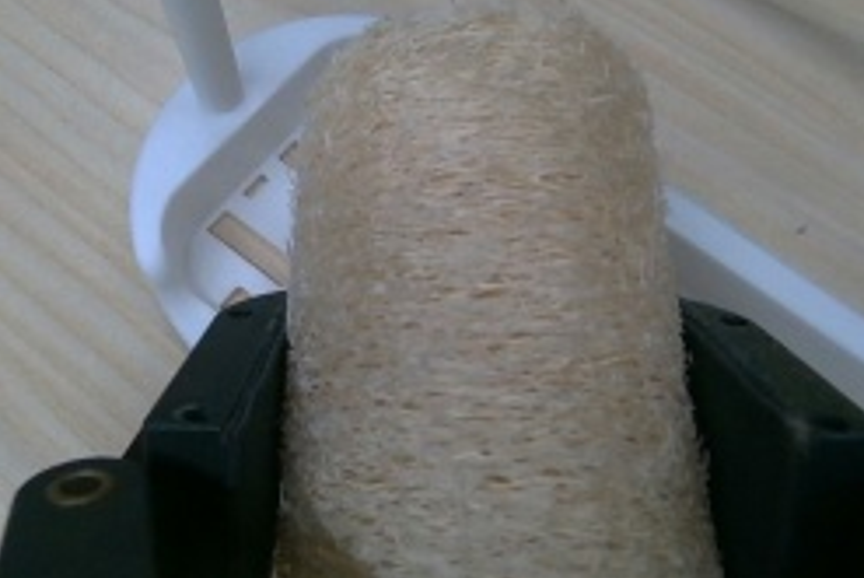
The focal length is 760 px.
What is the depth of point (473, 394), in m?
0.065
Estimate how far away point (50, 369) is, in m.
0.122
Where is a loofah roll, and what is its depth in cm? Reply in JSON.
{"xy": [501, 576], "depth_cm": 6.2}
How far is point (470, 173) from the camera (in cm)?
6.7
